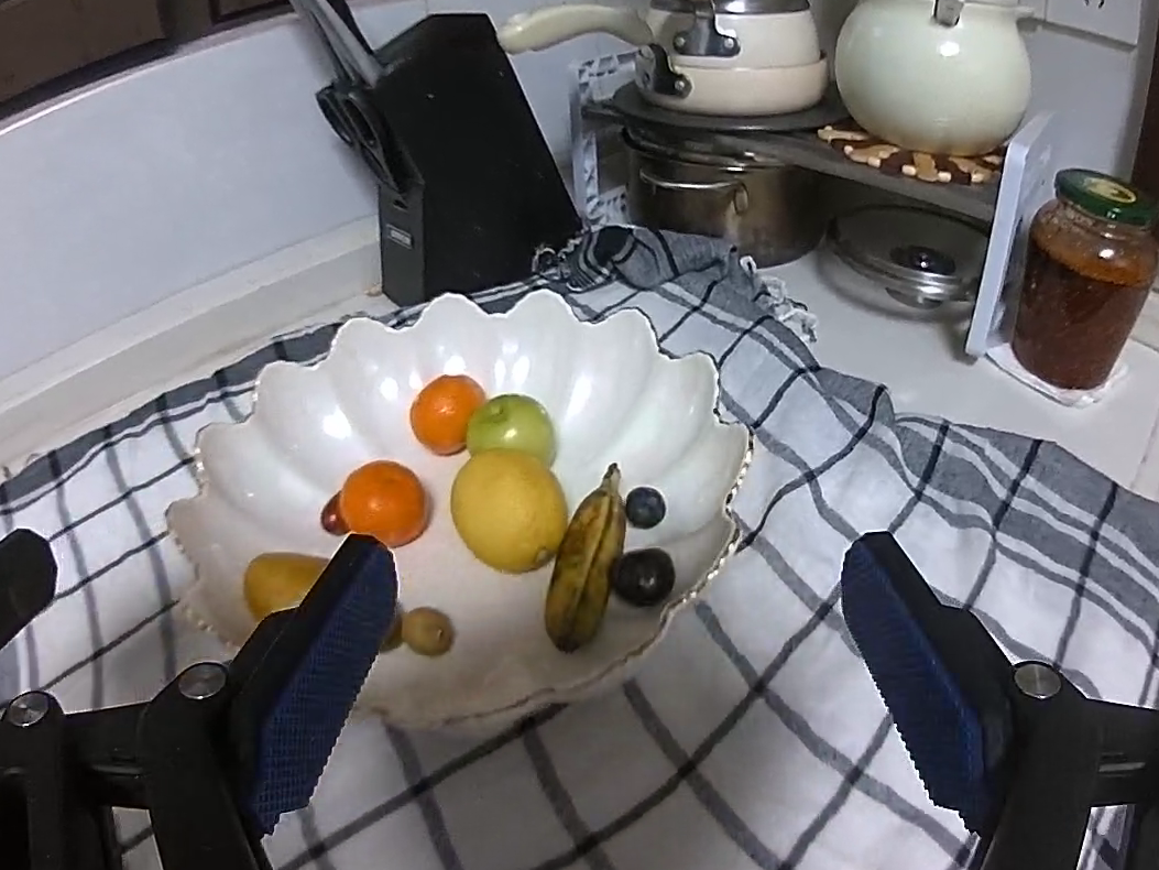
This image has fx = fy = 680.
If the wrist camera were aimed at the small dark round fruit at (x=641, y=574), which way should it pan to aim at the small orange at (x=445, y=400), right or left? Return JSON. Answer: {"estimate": "left"}
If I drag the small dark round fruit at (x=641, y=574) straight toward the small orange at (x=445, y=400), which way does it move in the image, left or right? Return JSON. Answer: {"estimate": "left"}
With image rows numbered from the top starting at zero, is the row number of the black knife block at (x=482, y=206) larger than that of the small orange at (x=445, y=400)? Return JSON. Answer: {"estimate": "no"}
